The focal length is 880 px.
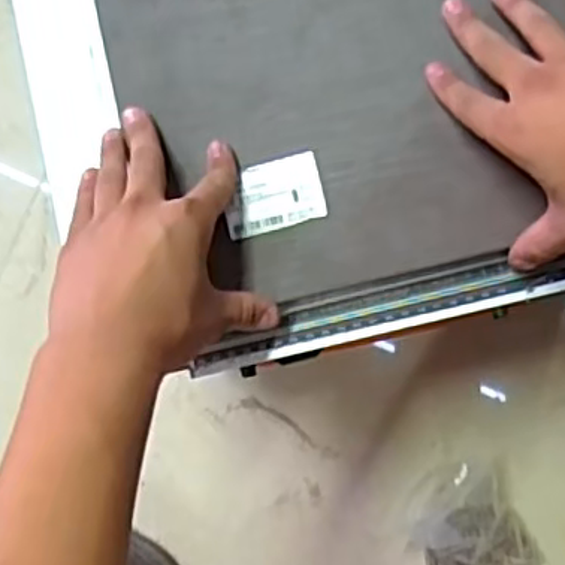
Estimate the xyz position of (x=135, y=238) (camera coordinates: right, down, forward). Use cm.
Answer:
(-7.4, -2.3, 44.9)

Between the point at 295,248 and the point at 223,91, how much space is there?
10.5cm

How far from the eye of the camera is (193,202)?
1.518 ft

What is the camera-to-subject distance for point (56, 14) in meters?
0.570

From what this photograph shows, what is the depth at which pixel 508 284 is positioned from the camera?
526mm

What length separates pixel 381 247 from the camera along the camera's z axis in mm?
514

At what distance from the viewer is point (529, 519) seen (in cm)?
81.0

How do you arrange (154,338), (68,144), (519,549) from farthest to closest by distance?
(519,549)
(68,144)
(154,338)

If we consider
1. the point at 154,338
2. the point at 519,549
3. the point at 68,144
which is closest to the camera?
the point at 154,338

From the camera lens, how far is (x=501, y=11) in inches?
19.56

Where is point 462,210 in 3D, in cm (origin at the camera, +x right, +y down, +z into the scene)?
(10.6, -4.3, 50.9)

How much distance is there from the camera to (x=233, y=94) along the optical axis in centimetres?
52.9

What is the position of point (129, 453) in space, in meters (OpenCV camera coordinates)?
(-0.065, 0.073, 0.387)

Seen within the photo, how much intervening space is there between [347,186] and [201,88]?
108 millimetres

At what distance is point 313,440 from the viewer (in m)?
0.834

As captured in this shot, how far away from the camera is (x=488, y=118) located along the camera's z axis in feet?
1.493

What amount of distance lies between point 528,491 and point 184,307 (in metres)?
0.492

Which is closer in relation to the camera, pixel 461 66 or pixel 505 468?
pixel 461 66

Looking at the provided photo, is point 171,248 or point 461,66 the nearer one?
point 171,248

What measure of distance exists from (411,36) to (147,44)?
16.2 centimetres

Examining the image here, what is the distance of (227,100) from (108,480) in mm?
254

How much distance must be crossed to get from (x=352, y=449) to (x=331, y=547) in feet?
0.307

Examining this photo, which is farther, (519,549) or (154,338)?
(519,549)
